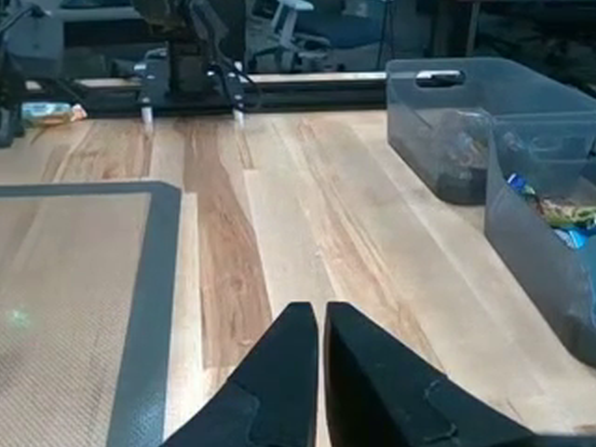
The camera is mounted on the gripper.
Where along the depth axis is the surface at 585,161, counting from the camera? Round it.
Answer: 0.52 metres
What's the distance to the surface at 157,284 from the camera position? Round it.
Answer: 0.40 metres
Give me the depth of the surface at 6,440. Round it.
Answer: 0.28 metres
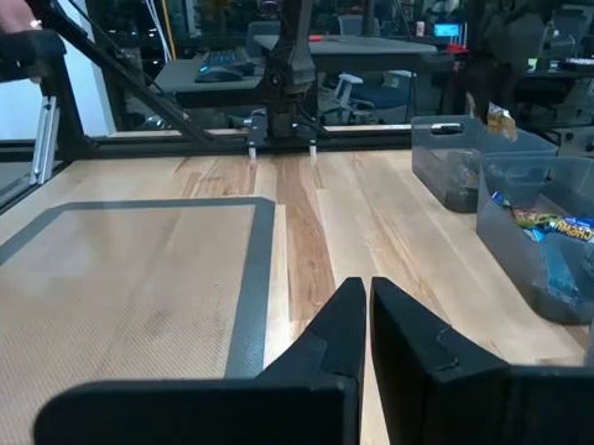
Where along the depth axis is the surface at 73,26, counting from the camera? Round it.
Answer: 0.65 metres
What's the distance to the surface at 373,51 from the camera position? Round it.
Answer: 1.11 metres
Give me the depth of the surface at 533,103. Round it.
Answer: 3.29 metres
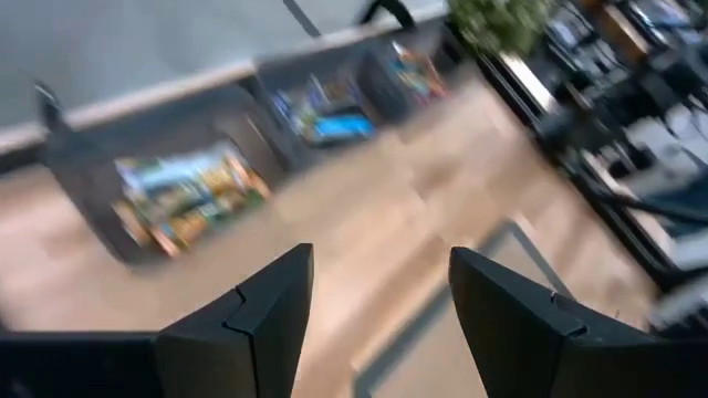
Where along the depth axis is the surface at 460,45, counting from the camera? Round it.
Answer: 0.66 metres
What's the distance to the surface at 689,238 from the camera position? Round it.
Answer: 0.84 metres
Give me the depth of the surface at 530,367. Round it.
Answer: 0.07 metres
